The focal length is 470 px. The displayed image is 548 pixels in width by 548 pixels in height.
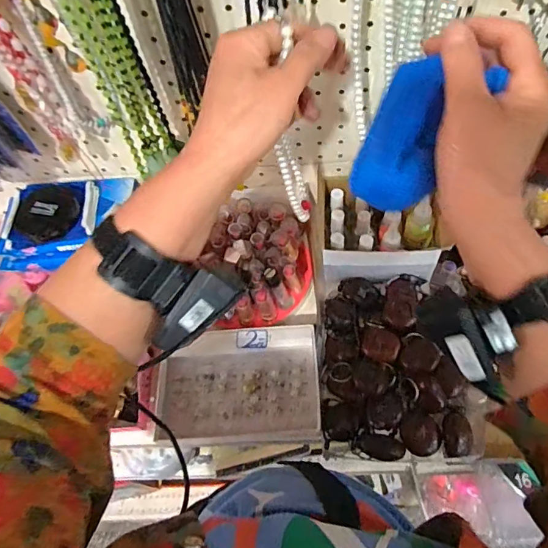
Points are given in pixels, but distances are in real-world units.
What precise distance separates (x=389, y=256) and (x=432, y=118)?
0.918 ft

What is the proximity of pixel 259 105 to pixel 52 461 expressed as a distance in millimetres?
245

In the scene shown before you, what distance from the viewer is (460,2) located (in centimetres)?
39.4

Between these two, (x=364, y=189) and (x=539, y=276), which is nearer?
(x=539, y=276)

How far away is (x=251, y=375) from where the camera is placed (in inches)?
21.74

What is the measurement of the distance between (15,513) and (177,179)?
0.659ft

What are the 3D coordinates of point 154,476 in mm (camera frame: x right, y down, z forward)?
(-191, 326, 777)

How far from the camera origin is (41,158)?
58.3cm

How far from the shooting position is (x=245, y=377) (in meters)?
0.55

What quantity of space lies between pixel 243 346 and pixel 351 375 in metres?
0.13

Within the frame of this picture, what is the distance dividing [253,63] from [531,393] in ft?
0.92

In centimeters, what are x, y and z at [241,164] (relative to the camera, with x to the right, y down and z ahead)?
(-2.0, -7.1, 30.0)

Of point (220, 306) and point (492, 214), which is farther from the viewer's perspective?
point (220, 306)

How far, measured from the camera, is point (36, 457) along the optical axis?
27.6cm

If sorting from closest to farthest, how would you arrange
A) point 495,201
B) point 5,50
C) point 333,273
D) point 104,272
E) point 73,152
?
point 495,201 < point 104,272 < point 5,50 < point 73,152 < point 333,273

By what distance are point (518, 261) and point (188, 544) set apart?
0.856 feet

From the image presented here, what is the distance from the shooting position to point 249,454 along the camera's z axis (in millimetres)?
696

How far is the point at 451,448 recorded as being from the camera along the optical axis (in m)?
0.49

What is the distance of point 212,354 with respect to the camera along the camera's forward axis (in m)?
0.55

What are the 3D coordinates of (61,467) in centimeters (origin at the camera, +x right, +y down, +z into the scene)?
(-12.5, 11.4, 28.7)

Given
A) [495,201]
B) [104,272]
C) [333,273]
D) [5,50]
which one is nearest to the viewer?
[495,201]

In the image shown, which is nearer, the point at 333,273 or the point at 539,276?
the point at 539,276

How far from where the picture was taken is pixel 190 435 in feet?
1.78
